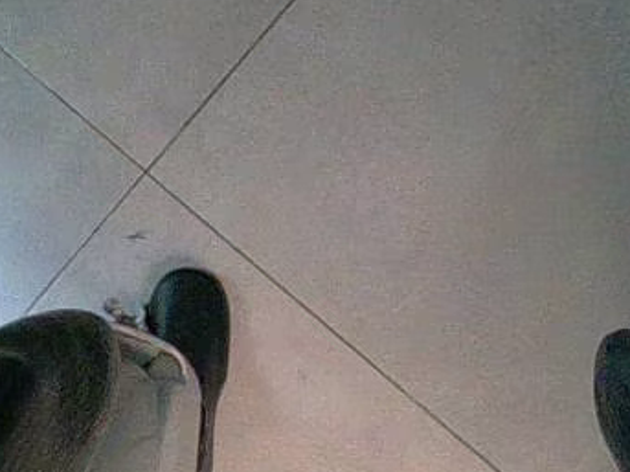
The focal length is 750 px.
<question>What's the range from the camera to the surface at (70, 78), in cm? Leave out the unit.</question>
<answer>61.5</answer>
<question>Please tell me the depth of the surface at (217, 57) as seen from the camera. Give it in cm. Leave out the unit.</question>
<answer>61.9</answer>
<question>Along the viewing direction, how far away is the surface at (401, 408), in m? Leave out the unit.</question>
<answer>0.619</answer>
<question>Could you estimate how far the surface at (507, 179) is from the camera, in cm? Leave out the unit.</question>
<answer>62.3</answer>
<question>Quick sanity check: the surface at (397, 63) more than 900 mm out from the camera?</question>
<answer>no</answer>
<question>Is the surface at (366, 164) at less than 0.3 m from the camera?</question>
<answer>no</answer>
